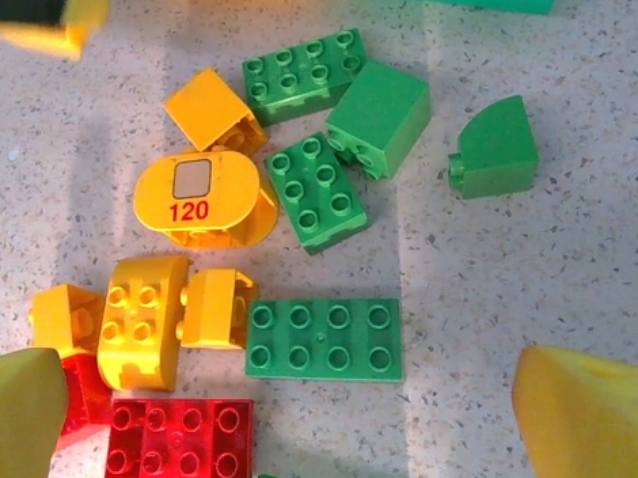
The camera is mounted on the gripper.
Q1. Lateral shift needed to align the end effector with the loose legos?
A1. right: 13 mm

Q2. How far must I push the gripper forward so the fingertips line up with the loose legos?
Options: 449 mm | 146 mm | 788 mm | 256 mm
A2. 146 mm

